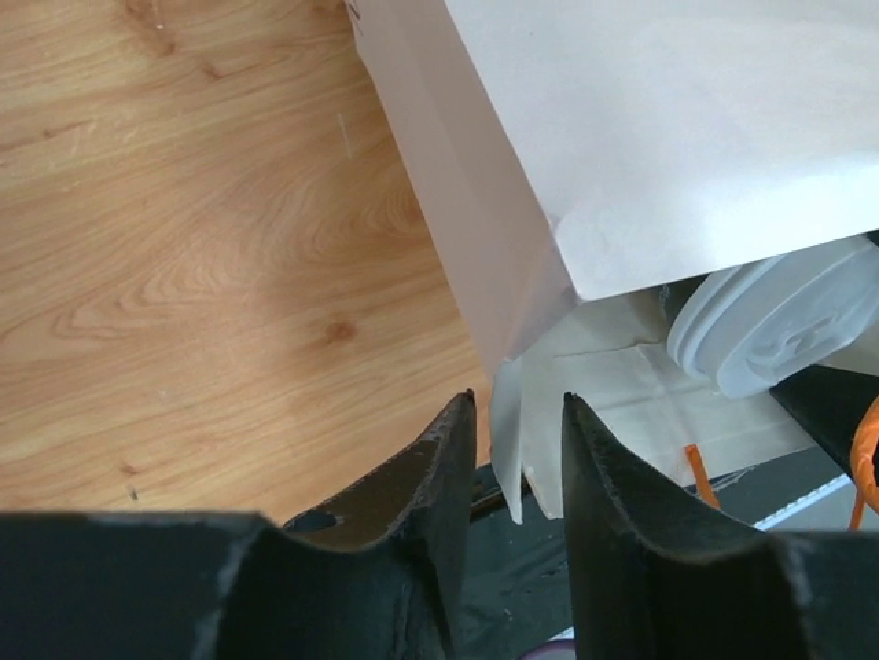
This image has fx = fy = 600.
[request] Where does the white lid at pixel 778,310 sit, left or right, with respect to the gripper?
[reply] Right
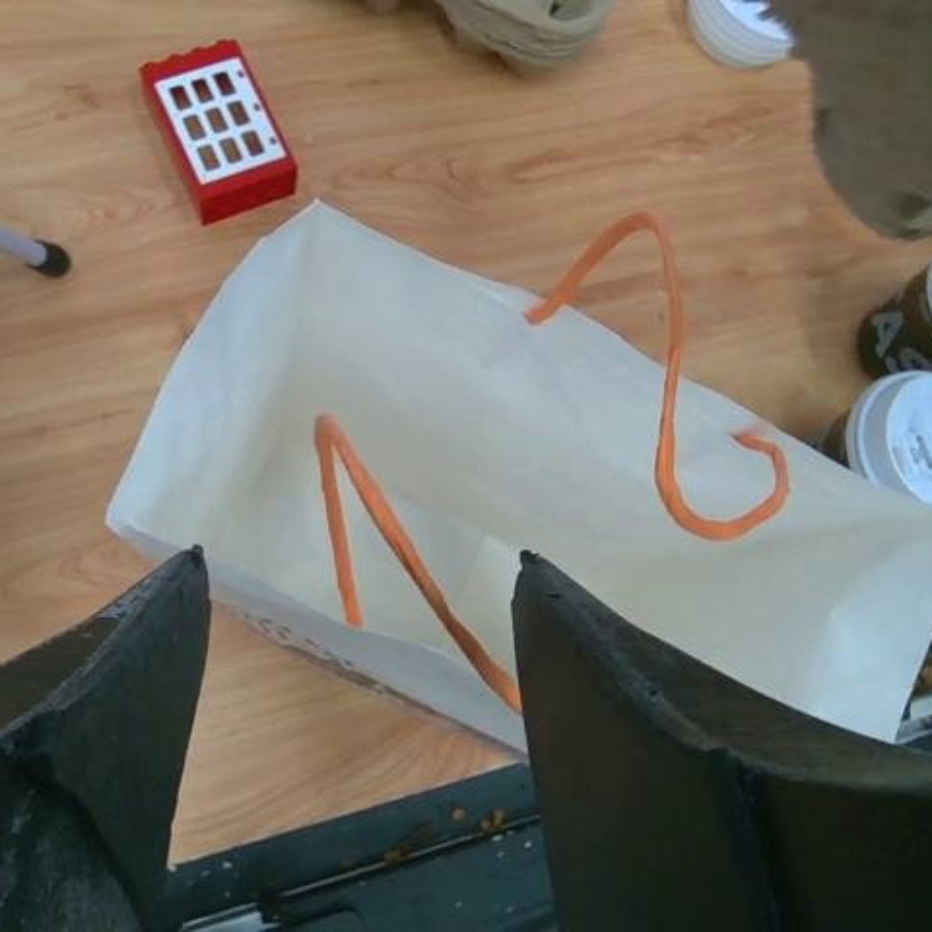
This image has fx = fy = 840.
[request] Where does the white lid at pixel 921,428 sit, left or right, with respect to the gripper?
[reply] Right
